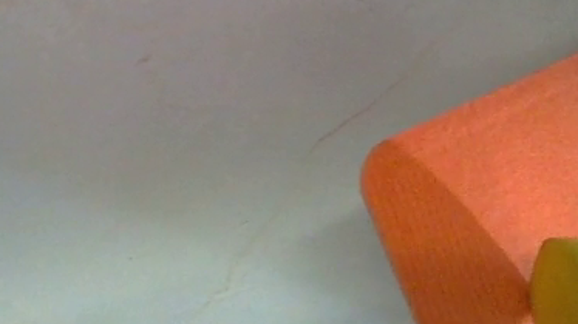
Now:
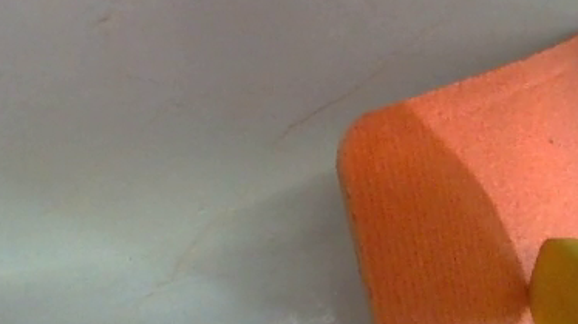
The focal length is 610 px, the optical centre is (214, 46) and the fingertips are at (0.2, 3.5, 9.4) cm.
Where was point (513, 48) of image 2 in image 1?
[532, 55]
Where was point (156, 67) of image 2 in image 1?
[193, 96]
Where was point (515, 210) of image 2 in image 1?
[552, 214]
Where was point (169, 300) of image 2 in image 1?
[224, 309]
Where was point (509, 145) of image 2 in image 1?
[534, 152]
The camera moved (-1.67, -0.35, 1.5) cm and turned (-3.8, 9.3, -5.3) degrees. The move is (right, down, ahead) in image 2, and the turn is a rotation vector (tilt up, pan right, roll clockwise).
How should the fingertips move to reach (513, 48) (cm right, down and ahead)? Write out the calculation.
Match in image 1: (532, 55)
Lens distortion: small
With the camera's turn undone = (532, 55) rotated by (3.8, -9.3, 5.3) degrees = (415, 38)
Shift in x = 415 - 513 = -98 px
Pixels from centre = 415 - 214 = 201 px
Depth = (focal length * move right - pixels from centre * move ahead) / shift = (610 * (-1.67) - 201 * 1.5) / (-98) = (-1018.7 - 301.5) / (-98) = -1320.2 / (-98) = 13.5 cm
Right of the camera = (x - centre x) * depth / focal length = (513 - 214) * 13.5 / 610 = 6.6 cm
Down from the camera = (y - centre y) * depth / focal length = (48 - 46) * 13.5 / 610 = 0.0 cm
Offset = (right, down, depth) - fingertips = (6.6, 0.0, 13.5) - (0.2, 3.5, 9.4) = (6.4, -3.5, 4.1) cm
Between the fingers? no
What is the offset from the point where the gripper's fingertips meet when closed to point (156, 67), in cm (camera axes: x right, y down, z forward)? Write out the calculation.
Match in image 1: (193, 96)
Lens distortion: small
With the camera's turn undone = (193, 96) rotated by (3.8, -9.3, 5.3) degrees = (90, 49)
Shift in x = 90 - 156 = -66 px
Pixels from centre = 90 - 214 = -124 px
Depth = (focal length * move right - pixels from centre * move ahead) / shift = (610 * (-1.67) - (-124) * 1.5) / (-66) = (-1018.7 - (-186)) / (-66) = -832.7 / (-66) = 12.6 cm
Right of the camera = (x - centre x) * depth / focal length = (156 - 214) * 12.6 / 610 = -1.2 cm
Down from the camera = (y - centre y) * depth / focal length = (67 - 46) * 12.6 / 610 = 0.4 cm
Offset = (right, down, depth) - fingertips = (-1.2, 0.4, 12.6) - (0.2, 3.5, 9.4) = (-1.4, -3.1, 3.2) cm
Between the fingers? no
